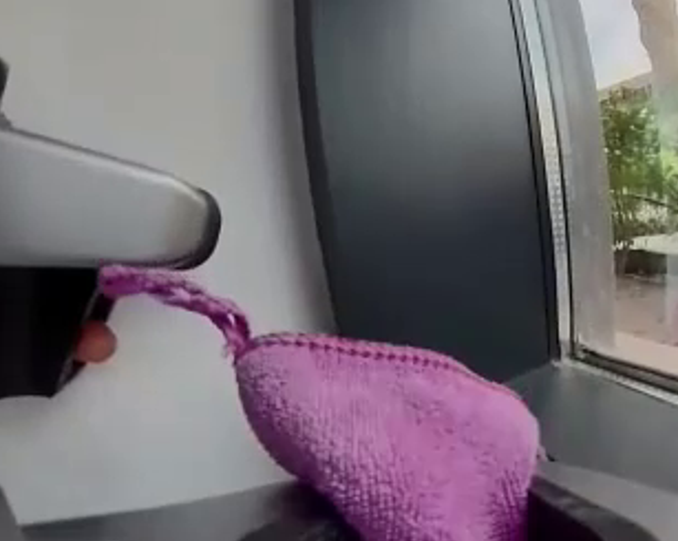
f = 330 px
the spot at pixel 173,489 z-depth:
17.0 cm
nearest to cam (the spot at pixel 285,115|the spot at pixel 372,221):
The spot at pixel 372,221
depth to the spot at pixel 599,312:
15.3 cm
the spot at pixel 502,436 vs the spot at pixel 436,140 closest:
The spot at pixel 502,436
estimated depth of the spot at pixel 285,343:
9.2 cm
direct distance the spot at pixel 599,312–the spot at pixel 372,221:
14.4 cm
